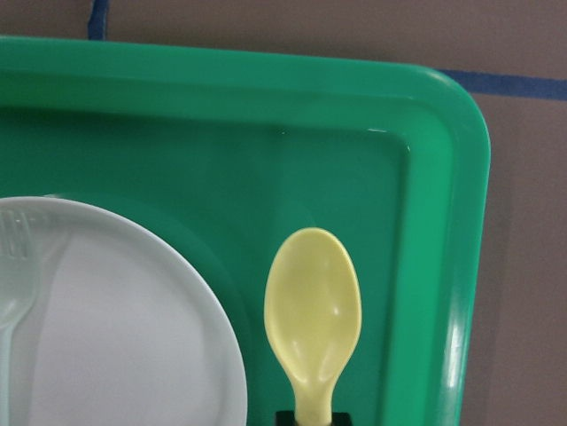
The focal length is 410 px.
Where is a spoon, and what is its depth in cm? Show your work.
Pixel: (312, 303)
Opposite edges: (265, 327), (360, 327)
Size in the image = 360 - 265 = 95 px
Physical size ≈ 3.6 cm
Distance from the camera = focal length × physical size / size in the image = 410 × 3.6 / 95 = 15.5 cm
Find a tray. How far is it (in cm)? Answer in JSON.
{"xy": [227, 151], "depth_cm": 19.9}
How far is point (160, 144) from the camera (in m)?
0.198
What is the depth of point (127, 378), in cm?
20.6
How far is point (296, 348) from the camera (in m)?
0.151
